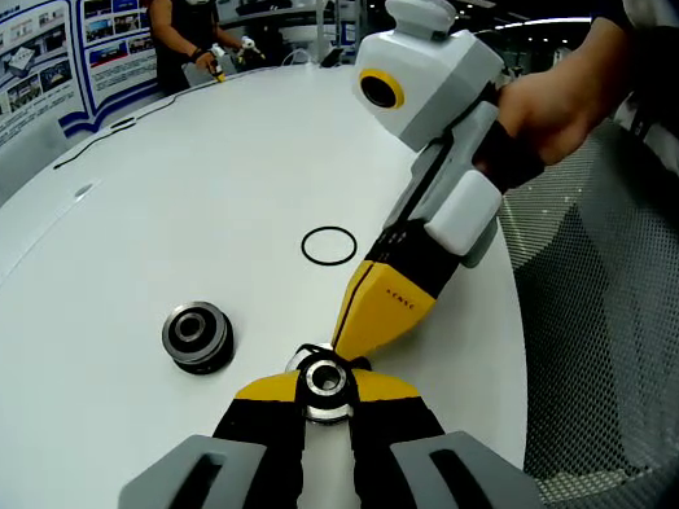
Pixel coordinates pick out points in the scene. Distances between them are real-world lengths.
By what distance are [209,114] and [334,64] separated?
3.383 ft

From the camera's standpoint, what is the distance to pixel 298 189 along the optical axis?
0.906 feet

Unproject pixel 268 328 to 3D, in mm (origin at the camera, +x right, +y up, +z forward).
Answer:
(-43, -46, 162)

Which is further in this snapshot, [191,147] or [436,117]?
[191,147]

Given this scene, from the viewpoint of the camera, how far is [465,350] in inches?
5.93

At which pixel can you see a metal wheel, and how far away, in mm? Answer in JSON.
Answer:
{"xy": [323, 378], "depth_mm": 132}

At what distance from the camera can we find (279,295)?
0.179m

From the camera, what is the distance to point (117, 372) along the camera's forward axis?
0.124 meters

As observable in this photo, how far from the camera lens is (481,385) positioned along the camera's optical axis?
13.3 centimetres

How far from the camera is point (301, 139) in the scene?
384 millimetres

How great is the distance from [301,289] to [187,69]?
1.471 meters

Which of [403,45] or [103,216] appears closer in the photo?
[403,45]

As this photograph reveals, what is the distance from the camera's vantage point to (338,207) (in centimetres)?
25.3

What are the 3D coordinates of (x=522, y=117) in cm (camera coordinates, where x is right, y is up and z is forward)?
(9.4, 6.7, 10.3)

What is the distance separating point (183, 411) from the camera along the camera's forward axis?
11.7cm

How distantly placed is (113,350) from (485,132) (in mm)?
251

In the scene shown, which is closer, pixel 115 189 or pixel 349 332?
pixel 349 332

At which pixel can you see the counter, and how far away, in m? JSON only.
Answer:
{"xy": [157, 189], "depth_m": 0.286}

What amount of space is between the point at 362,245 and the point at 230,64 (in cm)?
163.3

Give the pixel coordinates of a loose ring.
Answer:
(328, 245)
